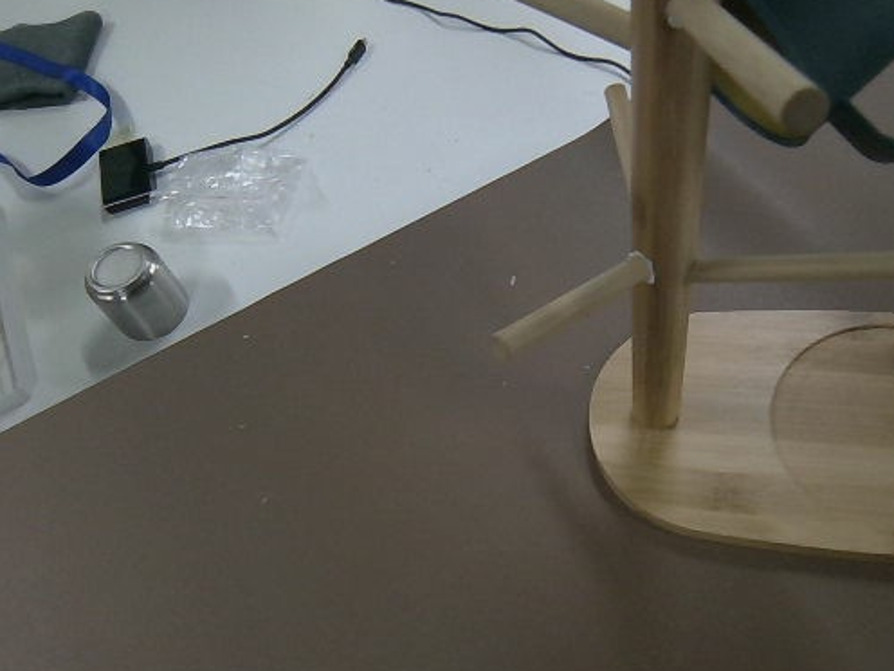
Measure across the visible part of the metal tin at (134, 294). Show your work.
Physical size ~ 5.7 cm
Opposite edges: (107, 318), (167, 266)
Apparent size = sqrt((167 - 107)**2 + (318 - 266)**2) = 79 px
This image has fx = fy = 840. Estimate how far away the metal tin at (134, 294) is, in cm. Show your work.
Distance from the camera = focal length * physical size / apparent size = 840 * 5.7 / 79 = 60.6 cm
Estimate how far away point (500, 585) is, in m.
0.404
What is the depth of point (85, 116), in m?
0.769
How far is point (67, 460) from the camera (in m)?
0.468
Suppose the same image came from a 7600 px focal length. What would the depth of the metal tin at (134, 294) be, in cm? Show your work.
Distance from the camera = focal length * physical size / apparent size = 7600 * 5.7 / 79 = 548.4 cm
